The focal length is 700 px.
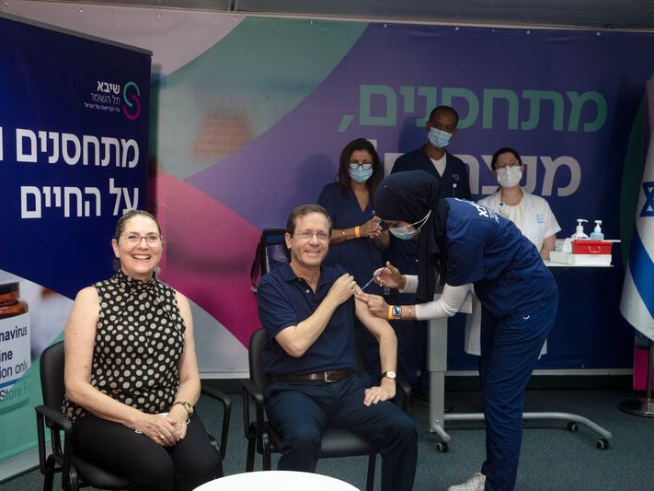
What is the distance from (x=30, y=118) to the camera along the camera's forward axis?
3175mm

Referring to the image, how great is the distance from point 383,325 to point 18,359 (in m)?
1.68

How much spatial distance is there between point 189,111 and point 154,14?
2.07ft

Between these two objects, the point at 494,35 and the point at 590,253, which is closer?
the point at 590,253

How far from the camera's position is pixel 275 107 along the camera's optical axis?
459cm

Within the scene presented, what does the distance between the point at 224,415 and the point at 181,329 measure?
34 centimetres

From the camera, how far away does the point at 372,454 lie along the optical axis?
2.58m

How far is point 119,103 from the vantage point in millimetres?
3797

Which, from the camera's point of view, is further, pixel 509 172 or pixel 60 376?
pixel 509 172

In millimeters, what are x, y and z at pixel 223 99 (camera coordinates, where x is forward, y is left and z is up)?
(4551, 667, 940)

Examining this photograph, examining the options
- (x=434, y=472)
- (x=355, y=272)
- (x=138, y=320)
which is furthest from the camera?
(x=355, y=272)

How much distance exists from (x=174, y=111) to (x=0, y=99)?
156cm

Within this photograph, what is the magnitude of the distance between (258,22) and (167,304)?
8.54ft

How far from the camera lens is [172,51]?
447cm

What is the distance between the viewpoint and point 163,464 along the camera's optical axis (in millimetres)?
2213

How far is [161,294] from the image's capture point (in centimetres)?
252

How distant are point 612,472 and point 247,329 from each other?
234cm

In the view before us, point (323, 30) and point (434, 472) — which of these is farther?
point (323, 30)

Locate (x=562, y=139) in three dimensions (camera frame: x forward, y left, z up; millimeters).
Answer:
(4805, -1599, 718)

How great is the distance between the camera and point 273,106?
459cm

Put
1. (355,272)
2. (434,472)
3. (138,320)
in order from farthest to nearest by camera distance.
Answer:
(355,272) > (434,472) > (138,320)

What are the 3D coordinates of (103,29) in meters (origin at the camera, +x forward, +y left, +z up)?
(4.39, 1.40, 1.35)

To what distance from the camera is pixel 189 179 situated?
4.56 metres
